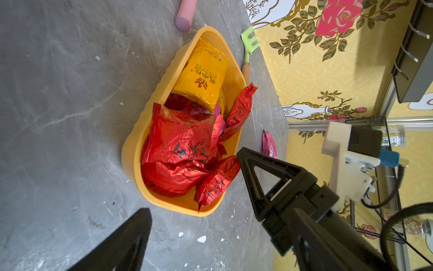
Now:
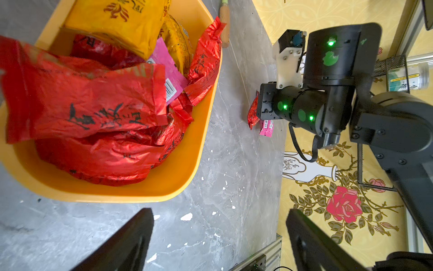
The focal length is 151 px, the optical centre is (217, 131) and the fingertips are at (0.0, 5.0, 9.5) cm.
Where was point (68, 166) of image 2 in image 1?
[152, 182]
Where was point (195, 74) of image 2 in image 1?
[233, 120]
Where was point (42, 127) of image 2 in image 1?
[158, 155]
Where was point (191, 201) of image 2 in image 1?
[206, 224]
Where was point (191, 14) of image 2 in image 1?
[229, 75]
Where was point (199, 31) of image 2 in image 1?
[233, 87]
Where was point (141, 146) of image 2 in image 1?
[199, 172]
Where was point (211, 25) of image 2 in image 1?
[246, 87]
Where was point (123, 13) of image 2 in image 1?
[205, 84]
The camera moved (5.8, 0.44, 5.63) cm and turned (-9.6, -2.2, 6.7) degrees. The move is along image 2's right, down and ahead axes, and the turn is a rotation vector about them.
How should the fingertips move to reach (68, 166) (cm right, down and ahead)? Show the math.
Match in image 1: (152, 182)
Lens distortion: small
Corrected for the turn = (152, 182) rotated by (9.6, 2.2, -6.7) degrees = (166, 161)
Disparity in x = 166 - 68 = 98 px
Pixels from centre = 166 - 217 = -51 px
Depth = (focal length · move right - pixels from centre · move ahead) / disparity = (151 · 5.8 - (-51) · 5.63) / 98 = (875.8 - (-287.13)) / 98 = 1162.93 / 98 = 11.9 cm
Right of the camera = (x - centre x) · depth / focal length = (68 - 217) · 11.9 / 151 = -11.7 cm
Down from the camera = (y - centre y) · depth / focal length = (166 - 131) · 11.9 / 151 = 2.8 cm
From the fingertips = (right, down, depth) - fingertips = (-11.7, 2.8, 11.9) - (0.0, 5.0, 9.5) = (-11.7, -2.2, 2.4) cm
Between the fingers? no
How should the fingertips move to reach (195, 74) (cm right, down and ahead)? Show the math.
Match in image 1: (233, 120)
Lens distortion: small
Corrected for the turn = (233, 120) rotated by (9.6, 2.2, -6.7) degrees = (236, 92)
Disparity in x = 236 - 195 = 41 px
Pixels from centre = 236 - 217 = 19 px
Depth = (focal length · move right - pixels from centre · move ahead) / disparity = (151 · 5.8 - 19 · 5.63) / 41 = (875.8 - 106.97) / 41 = 768.83 / 41 = 18.8 cm
Right of the camera ≈ -2.7 cm
Down from the camera ≈ -6.6 cm
From the fingertips = (right, down, depth) - fingertips = (-2.7, -6.6, 18.8) - (0.0, 5.0, 9.5) = (-2.7, -11.6, 9.3) cm
Between the fingers? no
